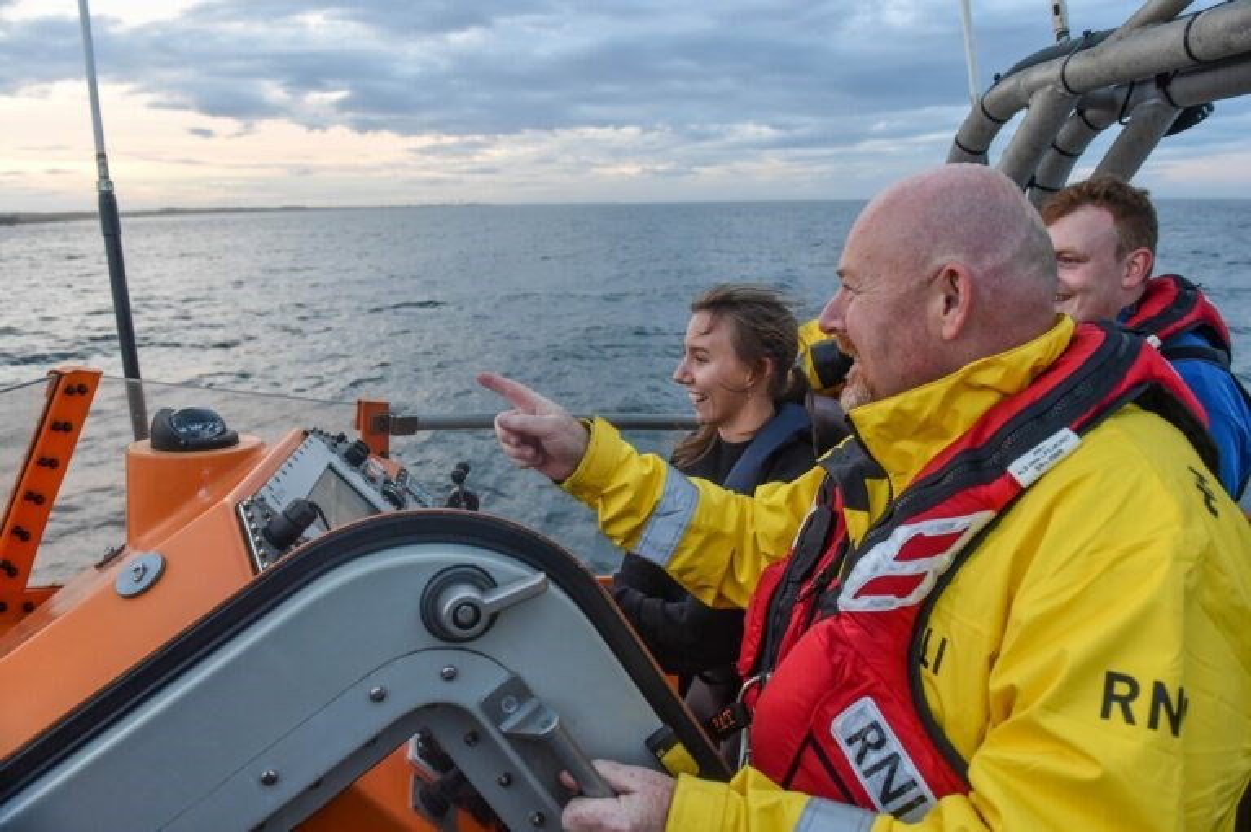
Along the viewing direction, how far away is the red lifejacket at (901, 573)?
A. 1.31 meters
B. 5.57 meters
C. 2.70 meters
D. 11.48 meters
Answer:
A.
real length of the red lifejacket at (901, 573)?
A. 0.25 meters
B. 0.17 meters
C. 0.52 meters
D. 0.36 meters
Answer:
C.
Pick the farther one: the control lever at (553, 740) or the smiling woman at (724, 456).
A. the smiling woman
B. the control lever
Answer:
A.
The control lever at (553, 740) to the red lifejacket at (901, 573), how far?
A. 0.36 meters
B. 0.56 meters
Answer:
A.
